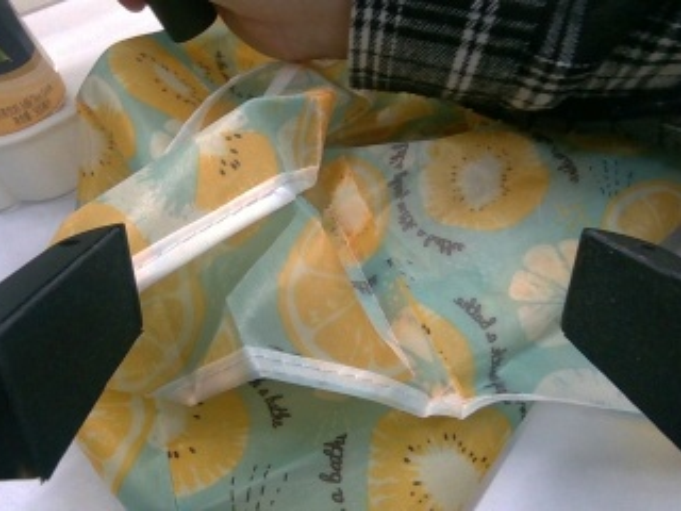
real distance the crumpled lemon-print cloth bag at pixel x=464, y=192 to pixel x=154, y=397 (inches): 4.8
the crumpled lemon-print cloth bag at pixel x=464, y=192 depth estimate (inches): 6.6
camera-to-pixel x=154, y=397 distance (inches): 4.9
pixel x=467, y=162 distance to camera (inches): 6.6
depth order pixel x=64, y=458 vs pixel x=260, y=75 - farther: pixel x=260, y=75
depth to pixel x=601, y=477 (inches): 5.5
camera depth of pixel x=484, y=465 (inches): 5.1
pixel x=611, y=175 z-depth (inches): 6.6
